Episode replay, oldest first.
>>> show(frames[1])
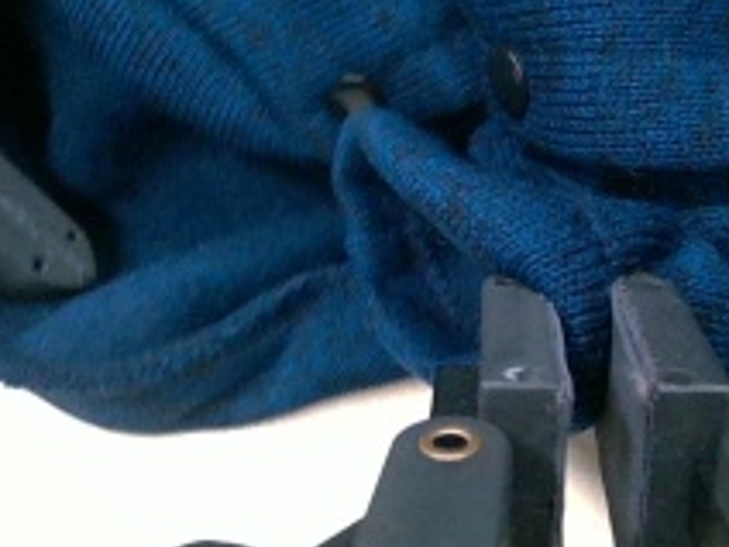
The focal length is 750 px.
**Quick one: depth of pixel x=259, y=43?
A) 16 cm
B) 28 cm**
A

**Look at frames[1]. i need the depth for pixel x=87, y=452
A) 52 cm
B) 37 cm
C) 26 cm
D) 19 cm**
D

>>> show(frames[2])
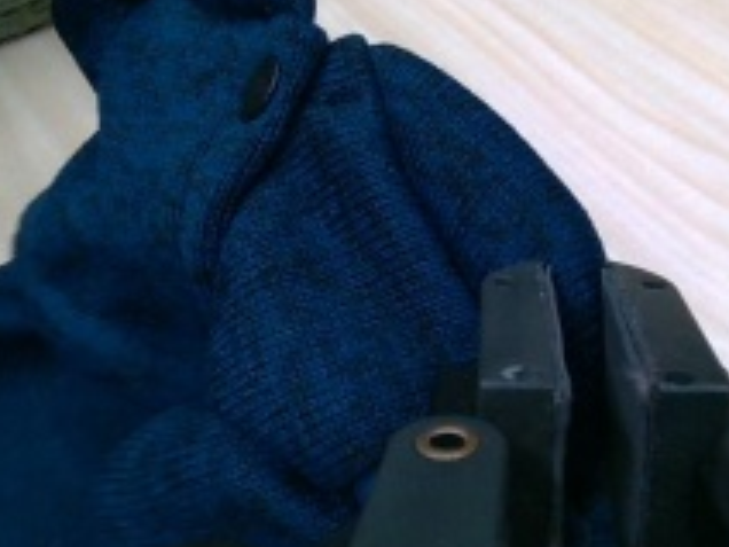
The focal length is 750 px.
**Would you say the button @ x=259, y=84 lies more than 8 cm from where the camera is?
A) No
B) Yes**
B

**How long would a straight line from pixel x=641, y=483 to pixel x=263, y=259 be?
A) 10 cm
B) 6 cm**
B

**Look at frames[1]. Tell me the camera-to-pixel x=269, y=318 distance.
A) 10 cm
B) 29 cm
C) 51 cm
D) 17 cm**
D

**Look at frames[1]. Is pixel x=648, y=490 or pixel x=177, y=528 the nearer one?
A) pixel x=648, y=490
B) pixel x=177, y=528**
A

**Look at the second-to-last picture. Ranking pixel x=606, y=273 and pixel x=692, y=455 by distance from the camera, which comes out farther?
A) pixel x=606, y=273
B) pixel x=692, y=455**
A

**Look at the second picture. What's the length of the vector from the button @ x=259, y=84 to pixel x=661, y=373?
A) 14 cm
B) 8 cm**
B

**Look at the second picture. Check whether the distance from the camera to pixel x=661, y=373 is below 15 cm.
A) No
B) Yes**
B

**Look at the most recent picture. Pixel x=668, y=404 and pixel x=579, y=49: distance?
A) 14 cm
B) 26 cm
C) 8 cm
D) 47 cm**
B

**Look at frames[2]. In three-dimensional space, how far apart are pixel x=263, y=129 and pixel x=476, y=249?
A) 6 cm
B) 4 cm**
B

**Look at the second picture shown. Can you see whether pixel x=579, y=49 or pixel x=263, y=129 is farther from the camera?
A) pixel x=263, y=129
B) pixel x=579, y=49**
B

